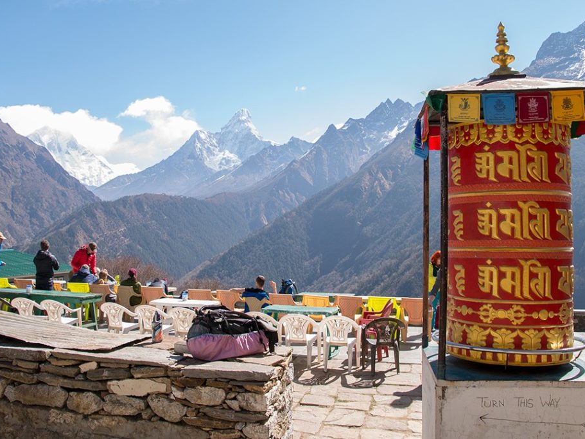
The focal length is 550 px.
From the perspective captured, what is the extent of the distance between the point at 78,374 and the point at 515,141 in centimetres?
390

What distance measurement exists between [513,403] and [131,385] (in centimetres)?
286

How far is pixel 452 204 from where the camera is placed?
4.36 m

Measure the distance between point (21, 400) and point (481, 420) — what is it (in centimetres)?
368

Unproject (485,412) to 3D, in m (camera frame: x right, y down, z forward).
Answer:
(1.35, 1.34, 3.85)

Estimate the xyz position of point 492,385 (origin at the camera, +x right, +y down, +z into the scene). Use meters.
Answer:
(1.39, 1.16, 3.83)

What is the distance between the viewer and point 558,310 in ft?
13.4

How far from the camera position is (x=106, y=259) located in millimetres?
55543

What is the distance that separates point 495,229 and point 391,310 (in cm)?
491

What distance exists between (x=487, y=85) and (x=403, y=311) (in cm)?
638

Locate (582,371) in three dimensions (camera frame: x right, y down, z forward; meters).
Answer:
(2.12, 1.11, 4.01)

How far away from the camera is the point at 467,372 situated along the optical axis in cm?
407

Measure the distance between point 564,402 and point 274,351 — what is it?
2.27 metres

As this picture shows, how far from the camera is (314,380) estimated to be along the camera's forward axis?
266 inches

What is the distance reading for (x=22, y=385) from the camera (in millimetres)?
4695

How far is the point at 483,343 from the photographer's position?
4.16 metres

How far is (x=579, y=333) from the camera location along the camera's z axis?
10.1m

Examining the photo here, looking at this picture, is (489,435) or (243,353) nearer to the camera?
(489,435)

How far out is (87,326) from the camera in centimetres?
974
